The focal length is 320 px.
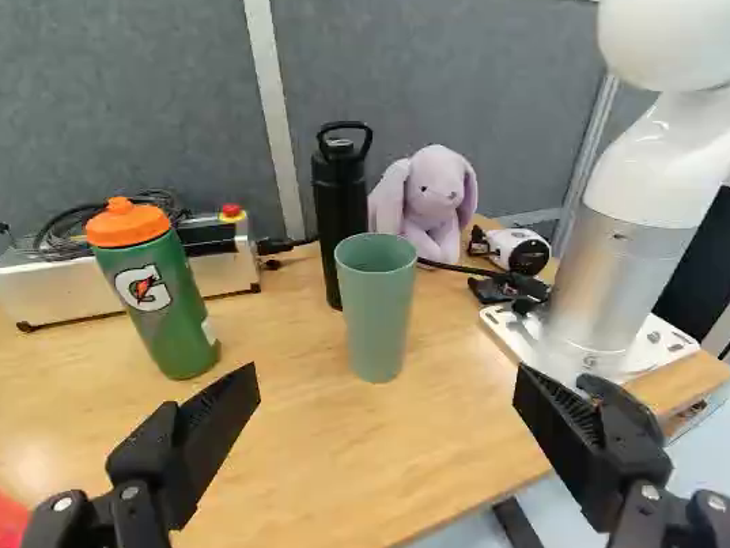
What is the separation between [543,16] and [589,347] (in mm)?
739

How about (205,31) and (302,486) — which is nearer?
(302,486)

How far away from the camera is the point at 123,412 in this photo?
0.375 metres

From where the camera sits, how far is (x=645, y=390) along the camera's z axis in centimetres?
36.1

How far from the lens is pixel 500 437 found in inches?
12.82

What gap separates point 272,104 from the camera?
2.089 ft

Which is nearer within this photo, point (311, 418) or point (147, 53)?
point (311, 418)

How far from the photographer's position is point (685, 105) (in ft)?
0.993

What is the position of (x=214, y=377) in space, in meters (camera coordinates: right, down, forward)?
(-0.189, 0.131, 0.415)

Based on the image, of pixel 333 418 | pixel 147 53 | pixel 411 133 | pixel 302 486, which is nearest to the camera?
pixel 302 486

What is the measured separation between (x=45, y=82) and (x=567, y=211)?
4.011 ft

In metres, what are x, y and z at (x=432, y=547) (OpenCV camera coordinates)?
(0.167, 0.672, 0.737)

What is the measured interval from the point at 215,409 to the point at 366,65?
0.695 m

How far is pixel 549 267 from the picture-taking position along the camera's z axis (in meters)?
0.613

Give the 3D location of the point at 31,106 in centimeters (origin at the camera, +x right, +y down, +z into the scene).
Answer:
(-51.0, -25.6, 53.6)

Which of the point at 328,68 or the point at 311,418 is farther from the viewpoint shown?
the point at 328,68

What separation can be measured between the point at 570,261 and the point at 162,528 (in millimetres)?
446

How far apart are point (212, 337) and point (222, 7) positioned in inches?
20.63

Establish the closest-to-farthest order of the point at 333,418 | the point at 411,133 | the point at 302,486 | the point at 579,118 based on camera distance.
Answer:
the point at 302,486 → the point at 333,418 → the point at 411,133 → the point at 579,118

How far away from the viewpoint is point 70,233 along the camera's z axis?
1.772ft

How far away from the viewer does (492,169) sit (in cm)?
86.1

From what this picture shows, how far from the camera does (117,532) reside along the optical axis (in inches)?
3.58

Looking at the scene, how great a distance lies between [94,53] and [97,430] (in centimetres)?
54.7
